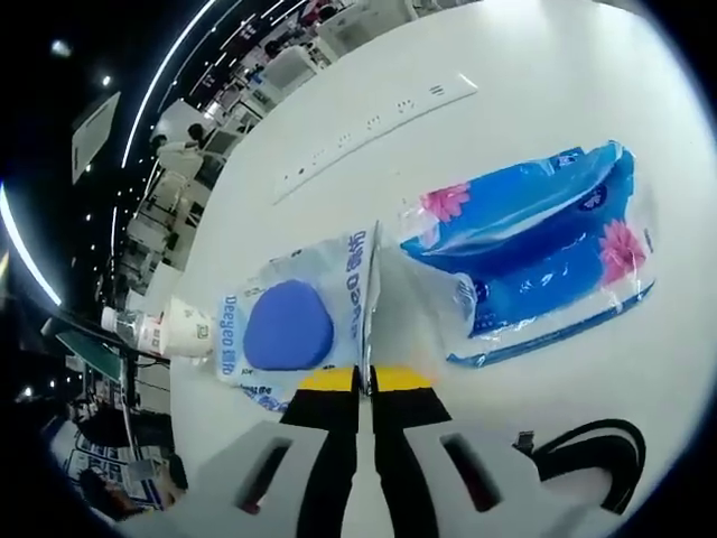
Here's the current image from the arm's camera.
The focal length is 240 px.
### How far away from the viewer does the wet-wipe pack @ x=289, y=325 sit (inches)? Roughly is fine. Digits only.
7

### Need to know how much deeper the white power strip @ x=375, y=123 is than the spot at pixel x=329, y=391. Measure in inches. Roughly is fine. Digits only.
6

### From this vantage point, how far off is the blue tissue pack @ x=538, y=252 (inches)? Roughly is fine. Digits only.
4

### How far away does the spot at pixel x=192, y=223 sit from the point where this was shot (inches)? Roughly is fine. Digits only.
158

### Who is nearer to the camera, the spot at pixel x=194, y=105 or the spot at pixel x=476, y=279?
spot at pixel x=476, y=279

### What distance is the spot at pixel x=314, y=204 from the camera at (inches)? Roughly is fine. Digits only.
10

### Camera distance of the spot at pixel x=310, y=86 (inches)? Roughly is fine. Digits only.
20

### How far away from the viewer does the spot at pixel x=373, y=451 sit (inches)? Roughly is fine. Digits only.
4

